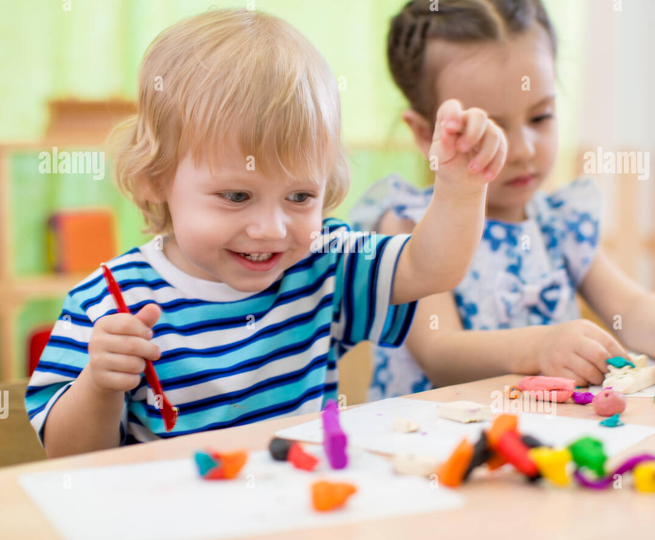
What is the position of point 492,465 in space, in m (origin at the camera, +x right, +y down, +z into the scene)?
(0.10, 0.11, 0.46)

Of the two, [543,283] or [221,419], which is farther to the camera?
[543,283]

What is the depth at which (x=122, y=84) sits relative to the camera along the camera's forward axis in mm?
2234

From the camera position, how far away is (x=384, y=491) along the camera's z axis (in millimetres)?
436

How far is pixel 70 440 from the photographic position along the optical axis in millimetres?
704

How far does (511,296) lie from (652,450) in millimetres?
596

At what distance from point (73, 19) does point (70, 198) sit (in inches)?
19.2

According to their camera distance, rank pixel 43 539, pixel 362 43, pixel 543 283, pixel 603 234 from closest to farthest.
pixel 43 539 < pixel 543 283 < pixel 362 43 < pixel 603 234

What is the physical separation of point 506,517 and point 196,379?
1.51 feet

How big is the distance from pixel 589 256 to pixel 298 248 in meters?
0.56

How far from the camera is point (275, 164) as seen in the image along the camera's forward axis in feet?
2.40

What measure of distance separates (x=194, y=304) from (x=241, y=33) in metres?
0.28

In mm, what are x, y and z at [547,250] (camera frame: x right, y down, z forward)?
(330, -29, 1174)

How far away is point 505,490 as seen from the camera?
0.43 m

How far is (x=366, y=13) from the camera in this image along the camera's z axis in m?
2.59

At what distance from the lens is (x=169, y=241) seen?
89cm

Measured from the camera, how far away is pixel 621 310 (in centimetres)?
107

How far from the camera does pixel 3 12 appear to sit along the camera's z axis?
2.09 m

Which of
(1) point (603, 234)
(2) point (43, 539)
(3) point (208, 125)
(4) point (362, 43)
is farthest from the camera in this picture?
(1) point (603, 234)

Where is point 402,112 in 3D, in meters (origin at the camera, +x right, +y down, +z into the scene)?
(0.11, -0.23, 1.17)

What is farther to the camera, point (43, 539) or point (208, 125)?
point (208, 125)

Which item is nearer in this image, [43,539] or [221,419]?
[43,539]

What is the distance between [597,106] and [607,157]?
0.67ft
